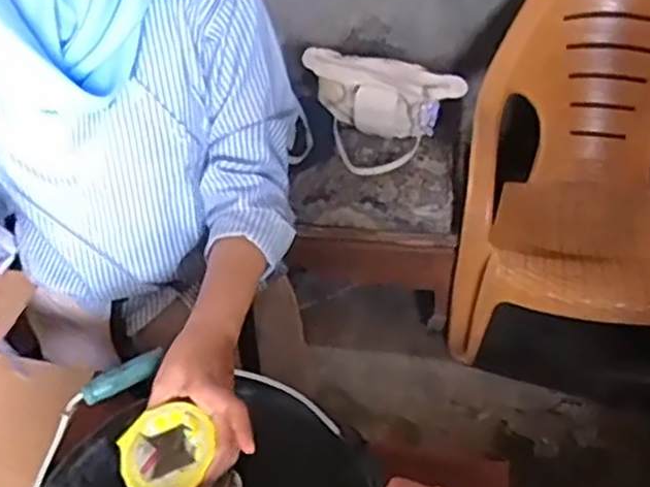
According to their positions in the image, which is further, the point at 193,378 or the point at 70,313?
the point at 70,313

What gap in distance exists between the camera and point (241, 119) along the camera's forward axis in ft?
2.476

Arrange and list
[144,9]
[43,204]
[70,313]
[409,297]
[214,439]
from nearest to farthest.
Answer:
1. [214,439]
2. [144,9]
3. [43,204]
4. [70,313]
5. [409,297]

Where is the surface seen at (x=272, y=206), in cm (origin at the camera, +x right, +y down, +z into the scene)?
(-5.3, -3.7, 74.9)

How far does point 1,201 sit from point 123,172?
0.185m

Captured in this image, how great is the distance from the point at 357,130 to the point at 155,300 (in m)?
1.077

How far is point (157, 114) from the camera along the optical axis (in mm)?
729

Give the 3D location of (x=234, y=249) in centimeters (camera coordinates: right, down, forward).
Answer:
(-8.6, 0.6, 70.5)

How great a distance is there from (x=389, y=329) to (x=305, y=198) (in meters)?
0.419

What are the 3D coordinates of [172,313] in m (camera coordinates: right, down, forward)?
(-0.181, 0.083, 0.879)

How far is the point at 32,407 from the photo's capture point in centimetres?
76.3

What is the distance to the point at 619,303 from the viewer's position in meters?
1.478

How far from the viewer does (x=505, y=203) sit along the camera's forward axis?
5.643 feet

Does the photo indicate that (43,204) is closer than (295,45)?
Yes

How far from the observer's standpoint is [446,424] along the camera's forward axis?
1.648 metres

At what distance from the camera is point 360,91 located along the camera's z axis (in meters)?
1.780

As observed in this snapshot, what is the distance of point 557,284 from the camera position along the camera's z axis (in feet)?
5.016

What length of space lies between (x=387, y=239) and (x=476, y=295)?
0.231 meters

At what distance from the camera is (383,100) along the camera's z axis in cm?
177.2

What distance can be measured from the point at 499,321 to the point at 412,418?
0.296 metres

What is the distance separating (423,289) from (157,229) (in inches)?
41.58

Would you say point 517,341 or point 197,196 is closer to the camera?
point 197,196

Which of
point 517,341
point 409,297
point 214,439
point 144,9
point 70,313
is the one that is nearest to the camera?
point 214,439
